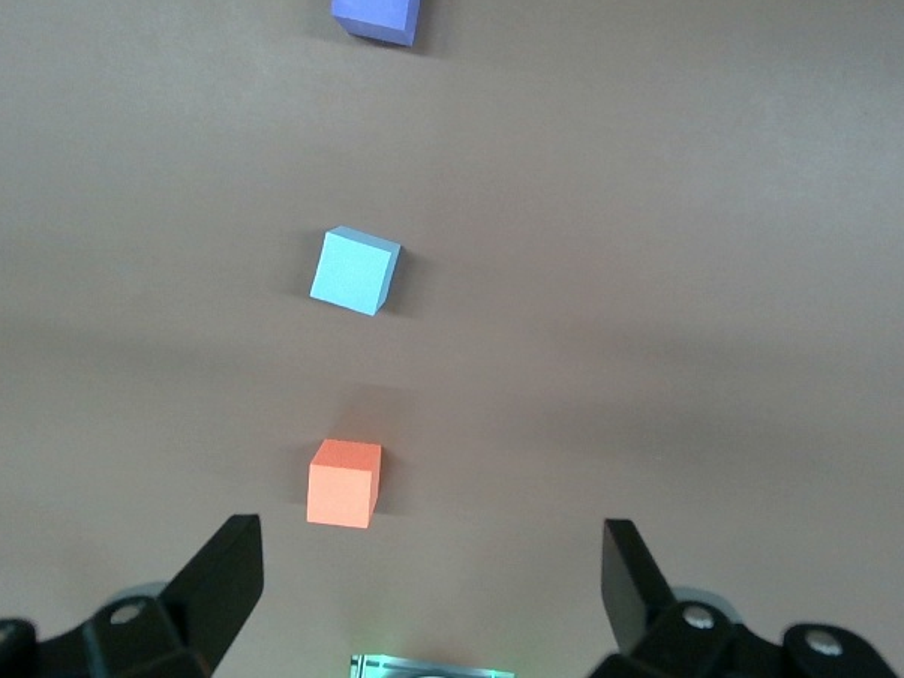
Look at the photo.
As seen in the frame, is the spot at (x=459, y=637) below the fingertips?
Yes.
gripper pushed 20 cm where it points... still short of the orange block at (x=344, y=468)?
Yes.
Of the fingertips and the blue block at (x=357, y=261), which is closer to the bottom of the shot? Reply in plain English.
The fingertips are closer to the bottom edge than the blue block at (x=357, y=261).
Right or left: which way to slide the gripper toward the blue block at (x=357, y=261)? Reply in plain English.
Should be left.
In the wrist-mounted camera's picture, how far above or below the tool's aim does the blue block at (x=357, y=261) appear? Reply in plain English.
Shift 7.1 cm up to line up.
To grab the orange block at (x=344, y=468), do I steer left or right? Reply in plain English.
That's left.
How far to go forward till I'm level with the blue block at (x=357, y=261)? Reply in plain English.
Still 34.9 cm.
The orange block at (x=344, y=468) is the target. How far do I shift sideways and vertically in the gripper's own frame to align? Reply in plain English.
Go 11.2 cm left and 12.8 cm down.
